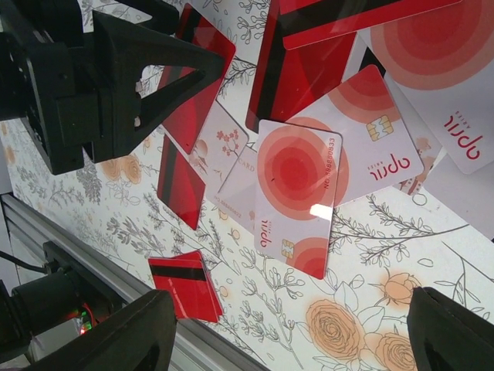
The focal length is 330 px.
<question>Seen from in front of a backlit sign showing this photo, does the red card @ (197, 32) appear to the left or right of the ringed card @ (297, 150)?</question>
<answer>left</answer>
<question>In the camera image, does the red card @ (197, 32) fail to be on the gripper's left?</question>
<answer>no</answer>
